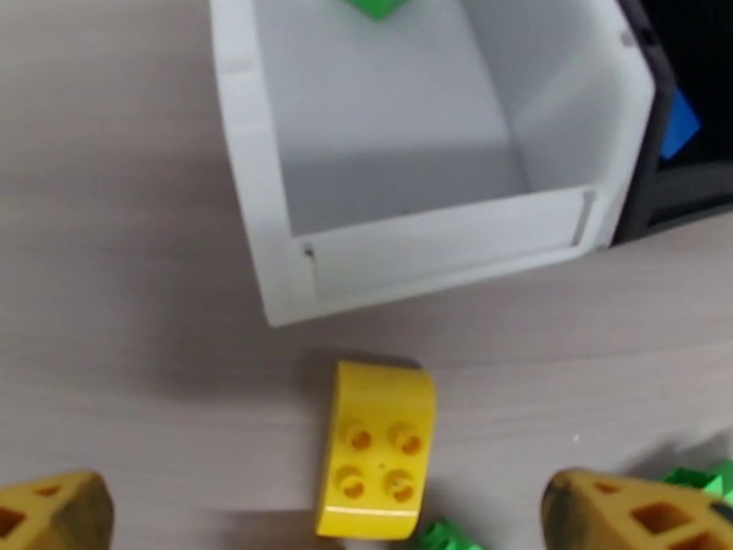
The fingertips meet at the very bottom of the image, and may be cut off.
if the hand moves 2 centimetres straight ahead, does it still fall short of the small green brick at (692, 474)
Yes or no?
yes

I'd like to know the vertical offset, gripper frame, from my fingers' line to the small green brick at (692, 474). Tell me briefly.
7.8 centimetres down in the tool frame.

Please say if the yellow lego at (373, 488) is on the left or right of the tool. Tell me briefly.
right

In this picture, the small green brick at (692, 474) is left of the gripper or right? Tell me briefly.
I'm going with right.

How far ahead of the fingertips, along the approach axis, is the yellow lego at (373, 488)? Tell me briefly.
It's 4.3 centimetres.

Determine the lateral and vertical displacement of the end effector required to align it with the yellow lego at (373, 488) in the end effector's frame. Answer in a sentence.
It's 1.6 centimetres right and 4.9 centimetres down in the gripper's frame.

